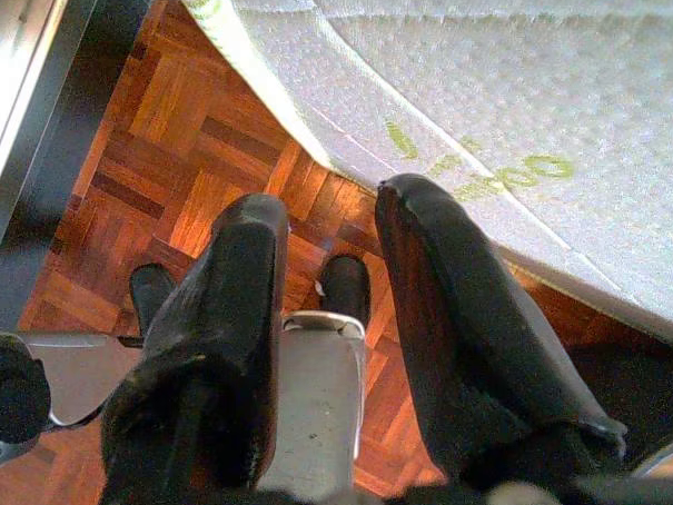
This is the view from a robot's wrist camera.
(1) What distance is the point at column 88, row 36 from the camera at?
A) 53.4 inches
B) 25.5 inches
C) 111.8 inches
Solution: B
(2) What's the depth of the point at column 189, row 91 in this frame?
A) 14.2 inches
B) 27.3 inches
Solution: B
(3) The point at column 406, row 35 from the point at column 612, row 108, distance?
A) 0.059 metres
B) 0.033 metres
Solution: A
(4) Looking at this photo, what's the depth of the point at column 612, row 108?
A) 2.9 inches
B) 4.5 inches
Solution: B
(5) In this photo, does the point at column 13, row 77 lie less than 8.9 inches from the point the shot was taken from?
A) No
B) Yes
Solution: A
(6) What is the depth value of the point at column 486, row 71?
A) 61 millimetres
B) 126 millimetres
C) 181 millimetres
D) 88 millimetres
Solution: B
